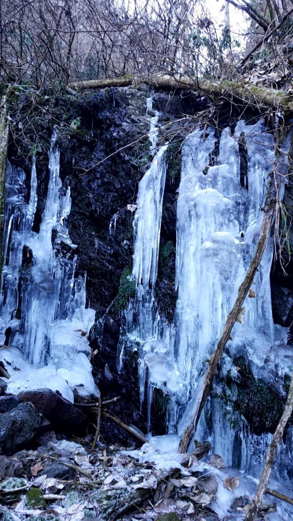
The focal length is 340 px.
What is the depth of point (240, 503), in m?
2.402
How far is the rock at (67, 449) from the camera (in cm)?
293.8
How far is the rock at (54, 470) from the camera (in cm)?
229.7
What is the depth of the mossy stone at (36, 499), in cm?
198.6
